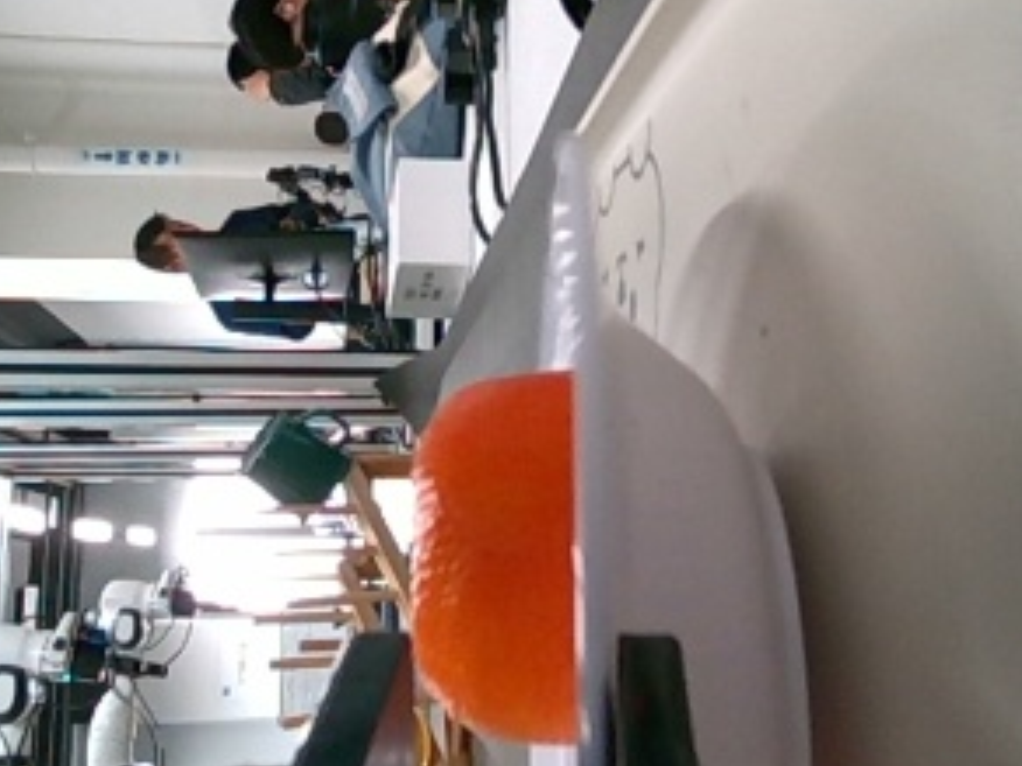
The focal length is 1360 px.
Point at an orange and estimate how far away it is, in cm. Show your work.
Pixel: (495, 466)
Opposite edges: (490, 380), (495, 736)
Span in the image = √((495 - 490)² + (736 - 380)²) = 356 px
Physical span ≈ 6.0 cm
Distance = focal length × physical span / span in the image = 1360 × 6.0 / 356 = 22.9 cm
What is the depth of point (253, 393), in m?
1.45
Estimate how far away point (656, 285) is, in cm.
35.8
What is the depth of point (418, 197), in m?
1.14
